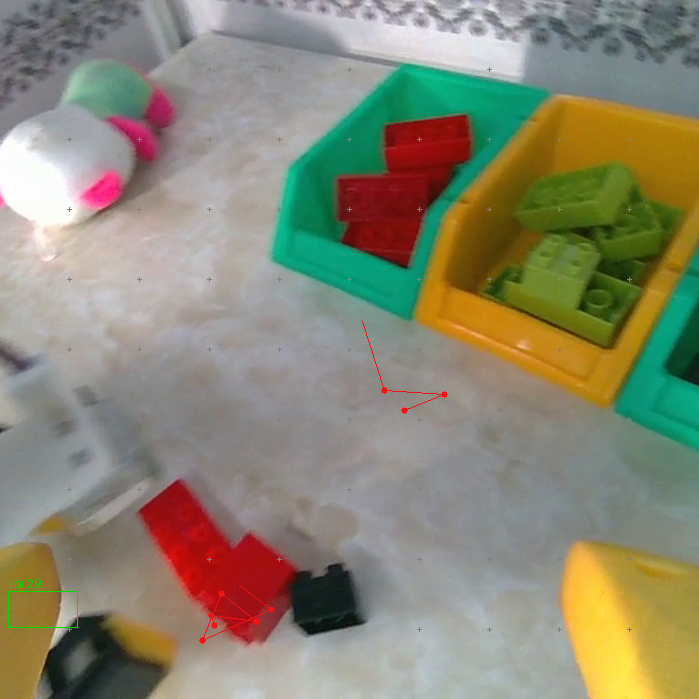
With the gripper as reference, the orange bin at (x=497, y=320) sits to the right.
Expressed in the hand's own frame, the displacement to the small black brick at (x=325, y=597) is 1 cm right, 15 cm down and 12 cm forward.
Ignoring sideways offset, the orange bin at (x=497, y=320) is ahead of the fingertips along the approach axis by 23 cm.
